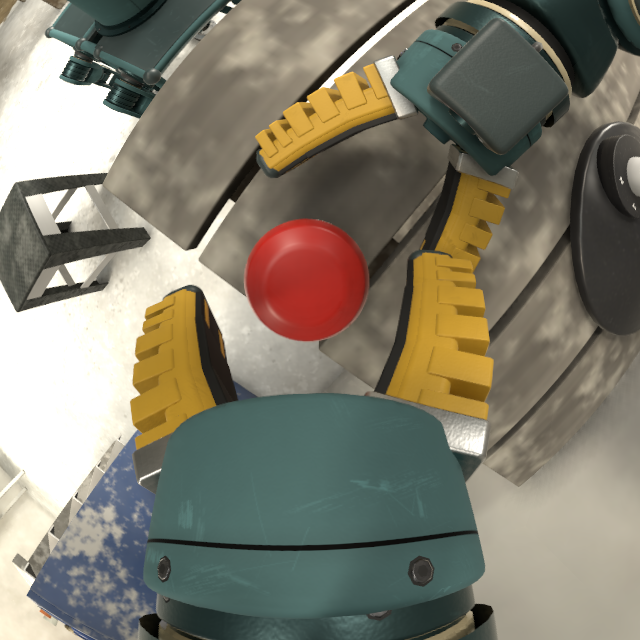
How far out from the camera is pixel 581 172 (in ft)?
0.508

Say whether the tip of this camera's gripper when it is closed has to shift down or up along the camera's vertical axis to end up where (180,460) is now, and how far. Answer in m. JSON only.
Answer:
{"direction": "down", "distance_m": 0.028}

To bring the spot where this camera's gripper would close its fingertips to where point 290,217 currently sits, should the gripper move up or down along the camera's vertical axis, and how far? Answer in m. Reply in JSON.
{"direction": "up", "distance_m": 0.061}

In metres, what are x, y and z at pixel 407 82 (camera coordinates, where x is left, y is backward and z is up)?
(-0.033, -0.087, 0.089)

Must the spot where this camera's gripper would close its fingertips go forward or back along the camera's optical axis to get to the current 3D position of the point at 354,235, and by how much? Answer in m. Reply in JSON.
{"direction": "forward", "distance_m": 0.072}

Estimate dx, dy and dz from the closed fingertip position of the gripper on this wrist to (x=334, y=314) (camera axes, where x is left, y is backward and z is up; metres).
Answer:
(-0.012, -0.024, -0.002)

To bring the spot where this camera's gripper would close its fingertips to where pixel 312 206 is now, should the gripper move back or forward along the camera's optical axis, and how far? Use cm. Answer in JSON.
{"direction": "forward", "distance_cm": 6.6}

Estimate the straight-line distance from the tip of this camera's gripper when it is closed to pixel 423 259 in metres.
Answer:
0.048

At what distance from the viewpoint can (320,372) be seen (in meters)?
1.097

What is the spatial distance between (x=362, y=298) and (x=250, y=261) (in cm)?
5.6

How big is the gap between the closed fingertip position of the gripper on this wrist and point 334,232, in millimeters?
41

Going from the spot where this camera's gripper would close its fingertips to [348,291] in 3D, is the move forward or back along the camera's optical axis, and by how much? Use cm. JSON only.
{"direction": "forward", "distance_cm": 2.1}

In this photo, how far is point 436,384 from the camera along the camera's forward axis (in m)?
0.064

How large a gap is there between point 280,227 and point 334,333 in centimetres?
5.7

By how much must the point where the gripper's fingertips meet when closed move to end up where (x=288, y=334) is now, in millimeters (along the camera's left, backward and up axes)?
(10, -31, -11)

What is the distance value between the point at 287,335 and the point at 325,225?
0.184 feet

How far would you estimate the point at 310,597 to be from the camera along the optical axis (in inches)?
0.94

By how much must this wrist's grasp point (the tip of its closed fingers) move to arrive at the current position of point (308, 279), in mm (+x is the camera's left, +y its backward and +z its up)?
(0, -19, 14)

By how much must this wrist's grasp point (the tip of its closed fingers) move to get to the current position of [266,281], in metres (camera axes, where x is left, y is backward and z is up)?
(0.019, -0.019, 0.013)

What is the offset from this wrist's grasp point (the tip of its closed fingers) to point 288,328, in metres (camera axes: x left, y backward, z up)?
(0.010, -0.028, -0.008)
